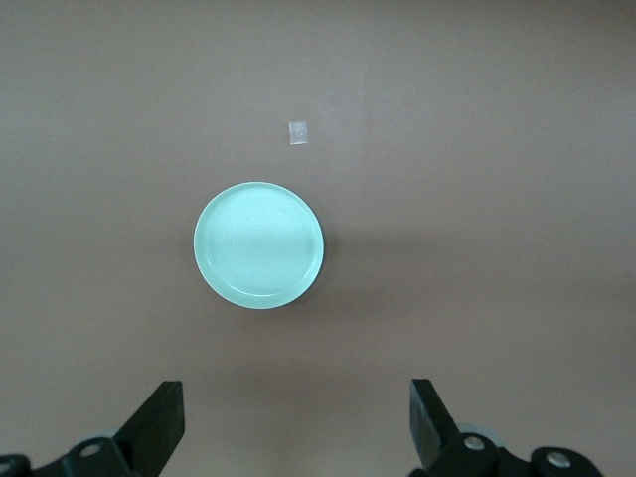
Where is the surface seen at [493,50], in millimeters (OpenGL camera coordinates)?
(229, 256, -507)

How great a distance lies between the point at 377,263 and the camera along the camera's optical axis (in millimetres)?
571

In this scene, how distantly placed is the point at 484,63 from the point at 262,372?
548mm

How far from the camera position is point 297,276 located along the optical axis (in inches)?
22.27

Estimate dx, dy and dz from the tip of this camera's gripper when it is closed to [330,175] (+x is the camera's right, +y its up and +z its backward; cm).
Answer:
(2.3, 15.7, -37.9)

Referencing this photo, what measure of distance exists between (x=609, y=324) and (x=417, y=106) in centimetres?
44.5

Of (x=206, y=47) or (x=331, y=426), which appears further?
(x=331, y=426)

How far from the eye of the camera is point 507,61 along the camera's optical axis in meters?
0.510

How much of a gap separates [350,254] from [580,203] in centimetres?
34.0

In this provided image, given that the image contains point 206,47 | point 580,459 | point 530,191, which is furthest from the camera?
point 530,191

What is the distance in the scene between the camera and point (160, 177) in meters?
0.545

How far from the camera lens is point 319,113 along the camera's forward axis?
525 mm

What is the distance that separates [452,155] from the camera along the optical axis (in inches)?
21.11

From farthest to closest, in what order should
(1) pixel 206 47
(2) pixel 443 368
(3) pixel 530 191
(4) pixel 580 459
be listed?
(2) pixel 443 368 → (3) pixel 530 191 → (1) pixel 206 47 → (4) pixel 580 459

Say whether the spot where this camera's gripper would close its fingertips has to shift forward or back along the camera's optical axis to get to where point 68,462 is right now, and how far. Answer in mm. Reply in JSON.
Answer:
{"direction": "back", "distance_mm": 65}

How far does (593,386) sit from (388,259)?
39.4cm

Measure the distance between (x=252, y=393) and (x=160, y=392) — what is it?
1.668 ft

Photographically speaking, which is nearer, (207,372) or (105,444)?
(105,444)

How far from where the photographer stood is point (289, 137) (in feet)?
1.746

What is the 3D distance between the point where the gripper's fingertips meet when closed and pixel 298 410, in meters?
0.496

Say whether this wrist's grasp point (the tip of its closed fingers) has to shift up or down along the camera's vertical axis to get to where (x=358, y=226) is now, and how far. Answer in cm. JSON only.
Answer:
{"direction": "up", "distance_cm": 8.6}

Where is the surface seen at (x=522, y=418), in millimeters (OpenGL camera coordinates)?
(327, -286, -620)

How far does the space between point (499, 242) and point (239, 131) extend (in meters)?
0.405

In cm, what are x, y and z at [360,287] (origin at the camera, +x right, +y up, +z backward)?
(5.9, -6.7, -57.8)

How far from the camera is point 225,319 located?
0.587 meters

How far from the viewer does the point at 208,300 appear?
0.583 metres

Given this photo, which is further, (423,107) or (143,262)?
(143,262)
